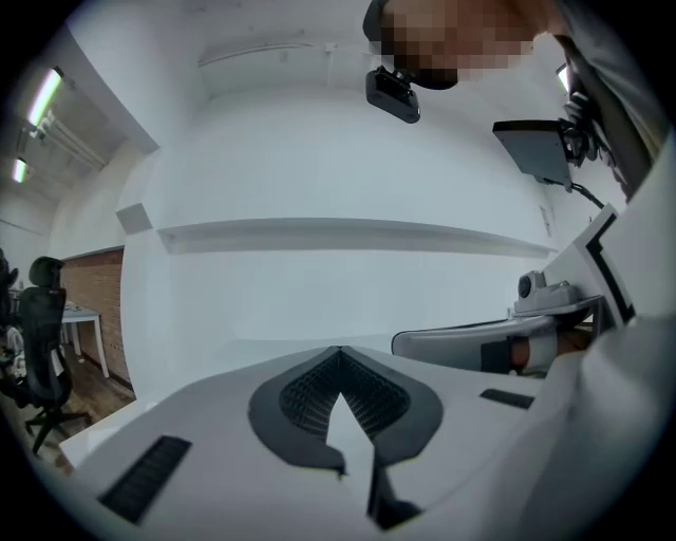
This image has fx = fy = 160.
At which pixel can you see a white wall, and how far away, in m?
=> 348,179, 0.968m
How far do you reckon point 290,291 is from point 290,175? Give it in m.
=> Approximately 0.753m.
How far from point 376,342 is point 419,169? Give it in m.
=> Approximately 1.340m.
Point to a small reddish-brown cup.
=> Not in this picture.
